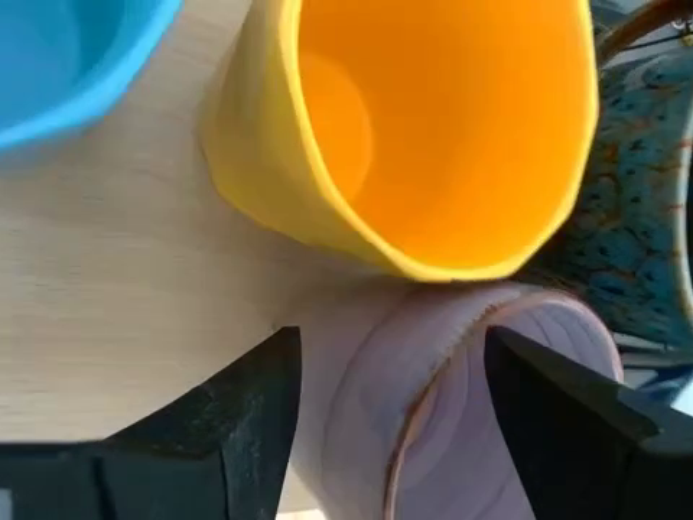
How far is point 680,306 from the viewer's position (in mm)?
128

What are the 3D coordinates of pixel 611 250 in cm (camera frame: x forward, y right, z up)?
(13.8, 8.0, 0.3)

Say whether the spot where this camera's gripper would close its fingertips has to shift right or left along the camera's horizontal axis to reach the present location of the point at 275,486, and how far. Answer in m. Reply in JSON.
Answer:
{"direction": "left", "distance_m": 0.025}

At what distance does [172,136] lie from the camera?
0.159 metres

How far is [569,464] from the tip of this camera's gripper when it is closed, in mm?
45

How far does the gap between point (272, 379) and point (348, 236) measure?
0.110 ft

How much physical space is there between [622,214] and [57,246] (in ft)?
0.560

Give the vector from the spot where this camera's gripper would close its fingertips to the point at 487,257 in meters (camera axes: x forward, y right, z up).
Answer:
(0.001, 0.021, 0.019)

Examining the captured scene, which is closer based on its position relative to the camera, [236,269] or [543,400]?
[543,400]

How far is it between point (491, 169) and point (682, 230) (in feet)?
0.174

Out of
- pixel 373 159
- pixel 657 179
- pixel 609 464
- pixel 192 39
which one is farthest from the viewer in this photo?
pixel 373 159

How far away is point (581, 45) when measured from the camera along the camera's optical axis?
4.75 inches

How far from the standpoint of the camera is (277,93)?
0.085 m

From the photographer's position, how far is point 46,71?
0.456 ft

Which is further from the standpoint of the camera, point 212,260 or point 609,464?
point 212,260

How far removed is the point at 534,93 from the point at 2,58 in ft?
0.500

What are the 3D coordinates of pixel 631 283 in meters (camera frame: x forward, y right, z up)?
(0.136, 0.085, -0.007)

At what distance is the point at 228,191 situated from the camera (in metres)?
0.165

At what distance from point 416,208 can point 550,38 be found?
2.44 inches

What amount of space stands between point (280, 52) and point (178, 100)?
0.094 meters

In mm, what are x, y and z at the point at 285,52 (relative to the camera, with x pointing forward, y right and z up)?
(79, -10, 35)

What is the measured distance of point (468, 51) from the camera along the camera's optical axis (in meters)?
0.142

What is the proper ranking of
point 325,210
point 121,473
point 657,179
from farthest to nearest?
point 657,179 → point 325,210 → point 121,473

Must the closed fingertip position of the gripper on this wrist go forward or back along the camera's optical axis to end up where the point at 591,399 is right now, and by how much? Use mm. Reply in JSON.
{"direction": "back", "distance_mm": 40}

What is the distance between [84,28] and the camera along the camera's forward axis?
14.1cm

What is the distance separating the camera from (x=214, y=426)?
0.200 ft

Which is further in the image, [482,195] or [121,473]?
[482,195]
